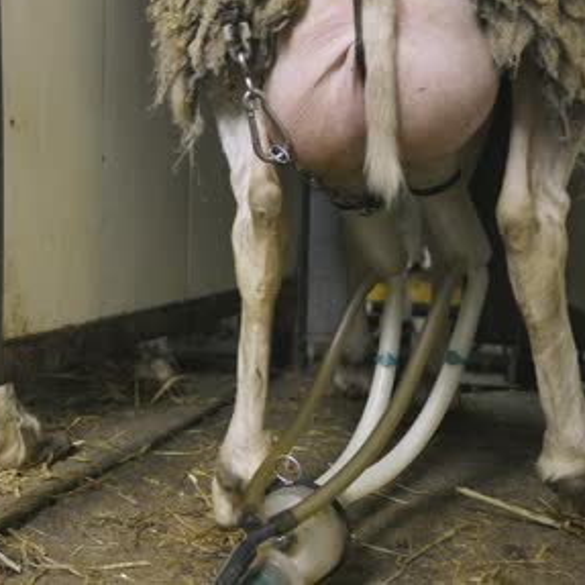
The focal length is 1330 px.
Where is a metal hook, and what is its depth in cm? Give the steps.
Location: (253, 119)
Edge pixels: (247, 88), (282, 166)
Apparent size = sqrt((282 - 247)^2 + (166 - 88)^2) = 85 px
True size: about 7.8 cm
Depth = focal length * true size / apparent size = 1330 * 7.8 / 85 = 122.0 cm
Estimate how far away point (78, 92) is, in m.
1.47
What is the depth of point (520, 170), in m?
1.25
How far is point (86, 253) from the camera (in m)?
1.50
